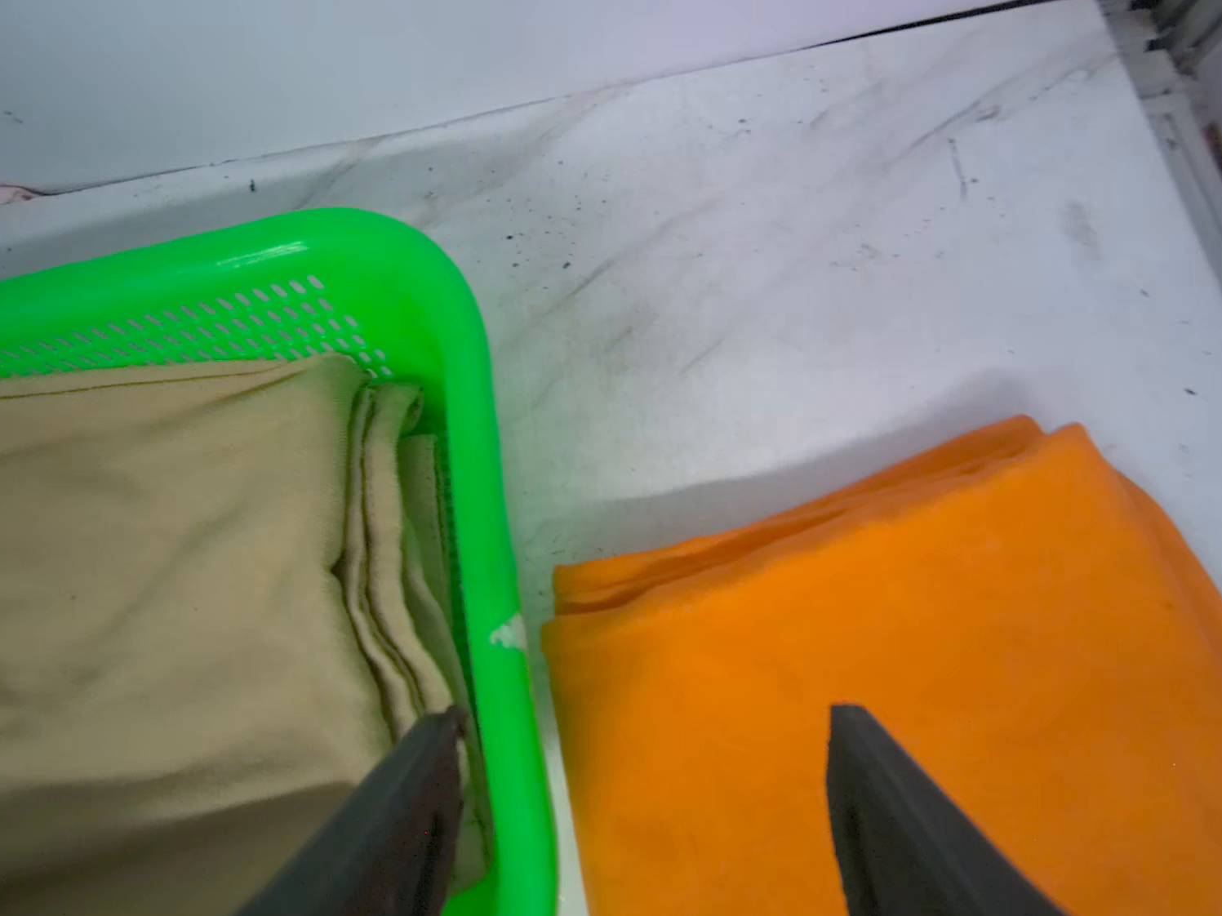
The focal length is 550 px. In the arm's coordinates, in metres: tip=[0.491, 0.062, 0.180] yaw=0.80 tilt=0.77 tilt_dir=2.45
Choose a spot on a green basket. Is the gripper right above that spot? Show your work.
Green basket: at (484, 424)
Spot straight below the gripper: (667, 671)
Gap right in the picture ≈ -0.060 m
Gap up in the picture ≈ 0.079 m
Picture right, in the arm's axes = (cos(yaw), sin(yaw)) = (cos(0.80), sin(0.80)) = (0.697, 0.717)
Picture up, in the arm's axes = (-sin(yaw), cos(yaw)) = (-0.717, 0.697)
Move = gap right × picture right + gap up × picture up = -0.060 × (0.697, 0.717) + 0.079 × (-0.717, 0.697) = (-0.098, 0.012) m
Target = tip + move = (0.491, 0.062) + (-0.098, 0.012) = (0.393, 0.074) m
Distance to move = √((-0.098)² + 0.012²) = 0.099 m
Lined up (within 0.02 m)? 0.099 ≥ 0.02, so no
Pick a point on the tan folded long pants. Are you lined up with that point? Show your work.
Tan folded long pants: at (100, 591)
Spot straight below the gripper: (667, 671)
Gap right in the picture ≈ -0.239 m
Gap up in the picture ≈ 0.028 m
Picture right, in the arm's axes = (cos(yaw), sin(yaw)) = (cos(0.80), sin(0.80)) = (0.697, 0.717)
Picture up, in the arm's axes = (-sin(yaw), cos(yaw)) = (-0.717, 0.697)
Move = gap right × picture right + gap up × picture up = -0.239 × (0.697, 0.717) + 0.028 × (-0.717, 0.697) = (-0.187, -0.152) m
Target = tip + move = (0.491, 0.062) + (-0.187, -0.152) = (0.304, -0.090) m
Distance to move = √((-0.187)² + (-0.152)²) = 0.241 m
Lined up (within 0.02 m)? 0.241 ≥ 0.02, so no
